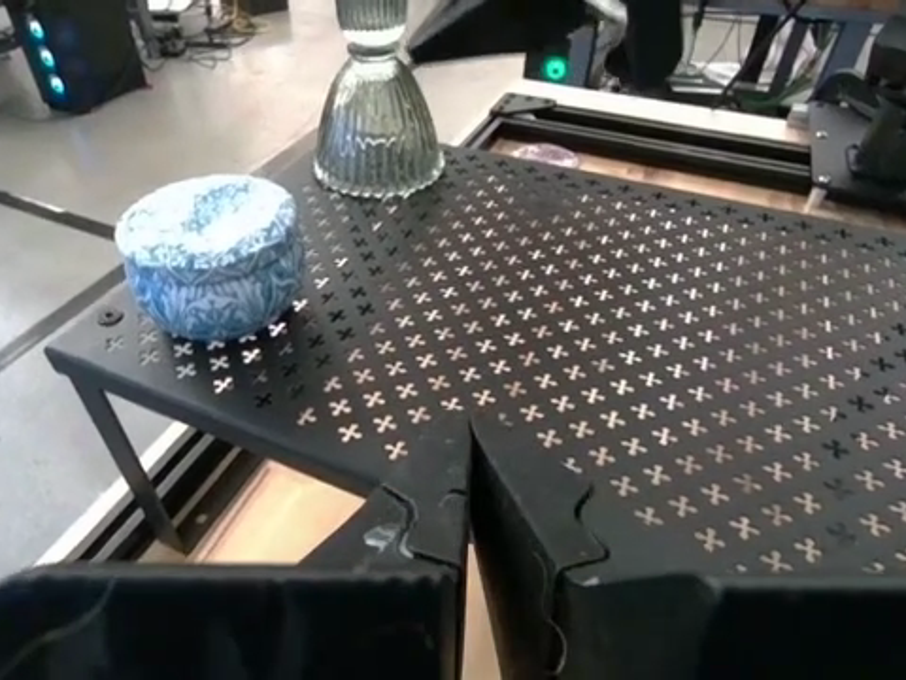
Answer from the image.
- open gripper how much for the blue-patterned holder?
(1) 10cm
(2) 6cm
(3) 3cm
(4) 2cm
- 2
